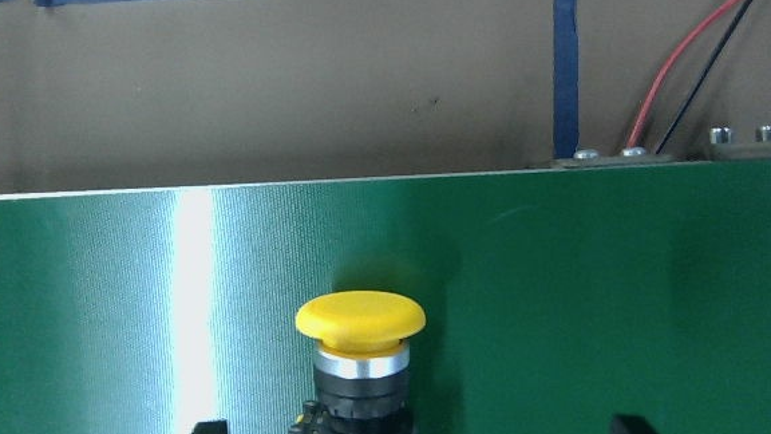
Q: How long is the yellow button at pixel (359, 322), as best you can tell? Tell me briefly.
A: The longest measurement of the yellow button at pixel (359, 322) is around 40 mm.
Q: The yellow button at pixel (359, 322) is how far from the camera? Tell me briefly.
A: The yellow button at pixel (359, 322) sits 184 mm from the camera.
